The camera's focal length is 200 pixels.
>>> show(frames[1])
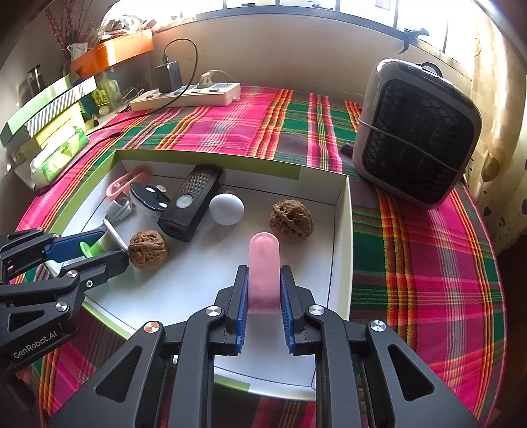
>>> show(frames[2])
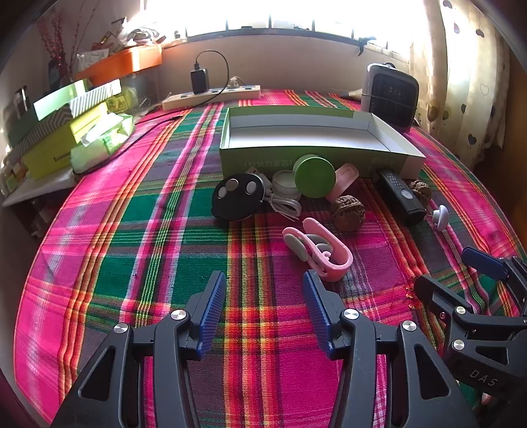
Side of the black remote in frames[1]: left.
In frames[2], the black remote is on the right.
